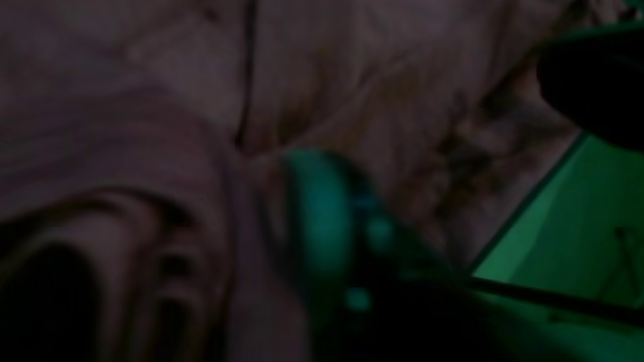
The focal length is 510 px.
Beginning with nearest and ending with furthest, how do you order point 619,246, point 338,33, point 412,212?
point 338,33 → point 412,212 → point 619,246

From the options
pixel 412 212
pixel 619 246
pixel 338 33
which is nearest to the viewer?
pixel 338 33

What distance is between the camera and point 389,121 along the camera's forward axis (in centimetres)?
19.7

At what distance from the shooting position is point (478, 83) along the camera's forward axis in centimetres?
22.6

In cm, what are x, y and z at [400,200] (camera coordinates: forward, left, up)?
(20.9, -3.0, -0.8)

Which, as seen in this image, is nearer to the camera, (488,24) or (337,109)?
(337,109)

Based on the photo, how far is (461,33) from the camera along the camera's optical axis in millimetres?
214

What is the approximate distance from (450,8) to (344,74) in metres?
0.060

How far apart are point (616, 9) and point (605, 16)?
0.022 metres

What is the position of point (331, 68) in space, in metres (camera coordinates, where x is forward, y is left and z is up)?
(0.171, -0.002, 0.036)

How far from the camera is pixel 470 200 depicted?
23.3 cm

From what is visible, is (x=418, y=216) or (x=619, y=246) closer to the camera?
(x=418, y=216)

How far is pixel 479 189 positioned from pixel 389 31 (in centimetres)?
8.6

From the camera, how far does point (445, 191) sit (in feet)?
0.734

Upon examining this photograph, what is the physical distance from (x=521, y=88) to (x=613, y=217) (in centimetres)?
206.9

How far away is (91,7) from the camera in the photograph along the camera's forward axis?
134 mm

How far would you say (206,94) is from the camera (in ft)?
0.500

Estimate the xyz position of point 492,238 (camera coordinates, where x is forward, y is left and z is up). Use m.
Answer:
(0.246, -0.076, -0.027)

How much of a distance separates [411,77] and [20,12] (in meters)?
0.133

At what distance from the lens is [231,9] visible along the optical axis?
0.156 metres

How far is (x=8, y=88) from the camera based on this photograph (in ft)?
0.368

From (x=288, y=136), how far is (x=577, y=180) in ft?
6.391

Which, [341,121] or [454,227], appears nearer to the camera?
[341,121]
